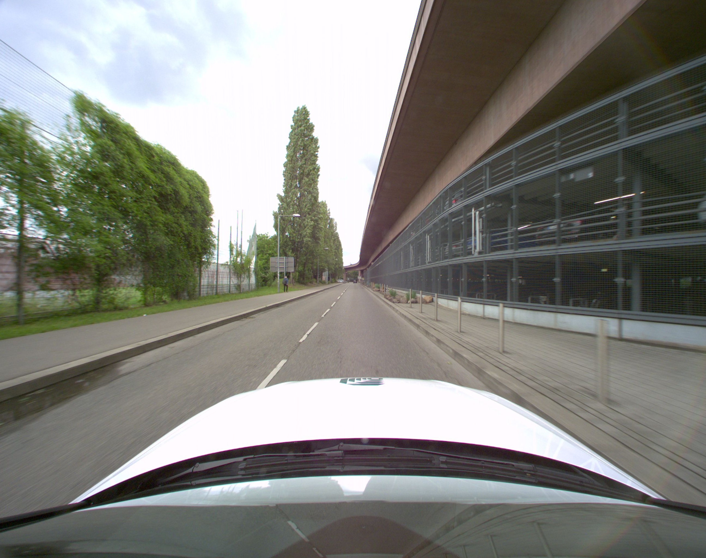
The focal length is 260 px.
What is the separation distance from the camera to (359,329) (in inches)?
325

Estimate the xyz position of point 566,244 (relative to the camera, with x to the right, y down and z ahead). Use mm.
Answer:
(6407, -1001, 8124)

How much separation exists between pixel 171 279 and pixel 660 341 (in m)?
19.5

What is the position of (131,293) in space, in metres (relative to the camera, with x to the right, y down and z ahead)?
(-10.40, 0.74, 12.14)

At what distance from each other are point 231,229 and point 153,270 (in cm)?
1046

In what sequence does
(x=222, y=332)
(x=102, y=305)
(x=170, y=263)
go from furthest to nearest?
(x=170, y=263), (x=102, y=305), (x=222, y=332)

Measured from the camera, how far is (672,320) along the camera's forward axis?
6.13m

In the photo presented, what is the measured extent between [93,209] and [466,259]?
14.9 meters

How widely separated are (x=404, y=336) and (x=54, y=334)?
873cm

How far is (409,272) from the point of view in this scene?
23357 mm

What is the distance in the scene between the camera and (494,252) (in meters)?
10.3

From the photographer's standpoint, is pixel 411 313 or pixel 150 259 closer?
pixel 411 313

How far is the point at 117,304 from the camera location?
11340mm

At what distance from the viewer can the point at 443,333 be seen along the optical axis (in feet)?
21.8

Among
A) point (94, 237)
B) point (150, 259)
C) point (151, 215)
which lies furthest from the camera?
point (150, 259)

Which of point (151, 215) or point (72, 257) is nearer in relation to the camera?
point (72, 257)

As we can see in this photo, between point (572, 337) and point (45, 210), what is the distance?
15.4m

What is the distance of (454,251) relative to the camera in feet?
50.7

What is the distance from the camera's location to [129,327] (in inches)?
301

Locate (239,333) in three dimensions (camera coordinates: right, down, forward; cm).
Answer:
(-356, 166, 792)

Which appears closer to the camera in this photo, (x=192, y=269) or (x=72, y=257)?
(x=72, y=257)

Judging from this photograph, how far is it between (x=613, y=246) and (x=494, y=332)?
12.6ft

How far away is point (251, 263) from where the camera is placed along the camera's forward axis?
90.5 feet
